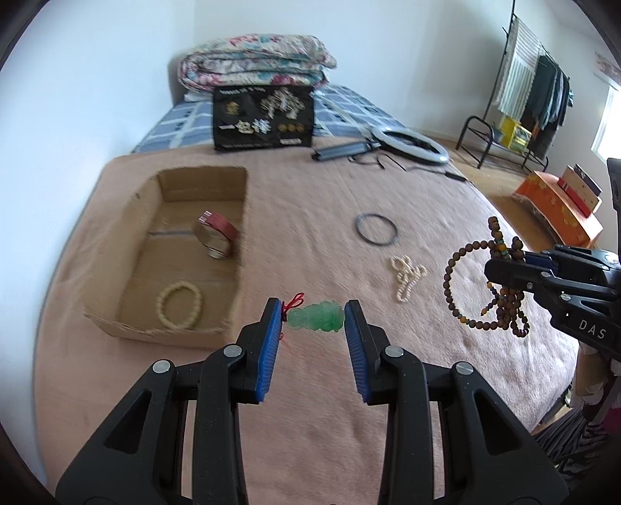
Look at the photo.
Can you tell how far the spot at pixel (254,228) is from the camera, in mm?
342
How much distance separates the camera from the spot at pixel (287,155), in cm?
50.7
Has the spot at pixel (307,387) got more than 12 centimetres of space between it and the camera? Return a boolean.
True
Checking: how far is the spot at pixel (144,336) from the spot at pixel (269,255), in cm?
18.7
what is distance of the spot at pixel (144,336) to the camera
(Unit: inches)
6.7
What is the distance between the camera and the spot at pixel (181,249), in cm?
29.2
